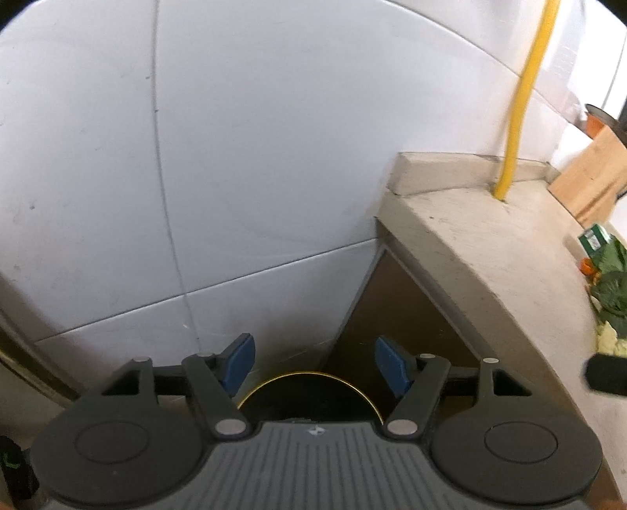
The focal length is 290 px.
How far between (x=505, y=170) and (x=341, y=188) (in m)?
0.246

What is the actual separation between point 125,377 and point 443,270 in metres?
0.246

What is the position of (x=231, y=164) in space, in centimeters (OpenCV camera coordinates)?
(-5.5, -6.8, 17.6)

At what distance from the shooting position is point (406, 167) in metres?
0.251

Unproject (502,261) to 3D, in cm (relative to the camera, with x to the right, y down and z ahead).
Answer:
(17.7, -0.7, 23.7)

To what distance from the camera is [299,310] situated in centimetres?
36.3

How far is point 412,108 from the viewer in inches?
8.48

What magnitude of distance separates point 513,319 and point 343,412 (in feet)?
1.094

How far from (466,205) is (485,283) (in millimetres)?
121

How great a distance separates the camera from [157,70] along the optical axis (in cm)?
10.7

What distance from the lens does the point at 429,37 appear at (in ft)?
0.535

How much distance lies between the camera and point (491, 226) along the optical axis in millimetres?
278

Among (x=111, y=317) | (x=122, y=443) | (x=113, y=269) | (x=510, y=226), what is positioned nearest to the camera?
(x=122, y=443)

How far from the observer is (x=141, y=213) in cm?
16.3

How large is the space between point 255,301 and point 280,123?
186 millimetres

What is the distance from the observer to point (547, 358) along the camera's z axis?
0.551 feet

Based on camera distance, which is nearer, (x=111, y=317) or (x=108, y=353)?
(x=111, y=317)

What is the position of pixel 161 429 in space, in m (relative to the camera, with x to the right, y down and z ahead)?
(-0.036, 0.037, 0.053)

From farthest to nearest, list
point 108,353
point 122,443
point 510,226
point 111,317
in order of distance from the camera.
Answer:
point 510,226
point 108,353
point 111,317
point 122,443

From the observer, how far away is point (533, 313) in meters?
0.199

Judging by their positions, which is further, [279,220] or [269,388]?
[269,388]

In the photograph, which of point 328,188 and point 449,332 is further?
point 449,332

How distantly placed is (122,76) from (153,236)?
0.112 m
